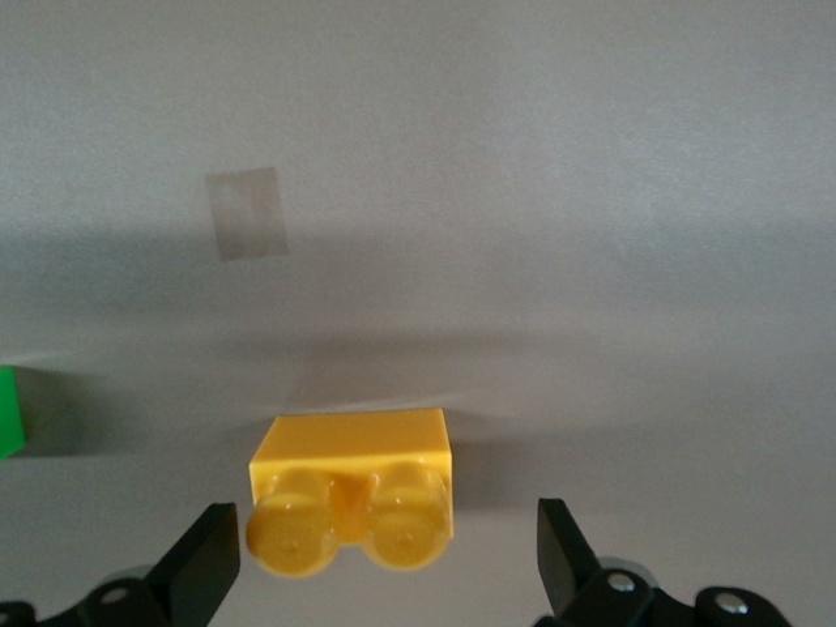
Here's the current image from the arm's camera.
If I'm looking into the lens and want the block located at (x=337, y=480) moved next to the green brick located at (x=13, y=440), do I move it to my left or right? Return JSON.
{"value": "right"}
Viewing this photo the right way up, on which side of the block located at (x=337, y=480) does the green brick located at (x=13, y=440) appear: right or left? Return JSON.
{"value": "left"}
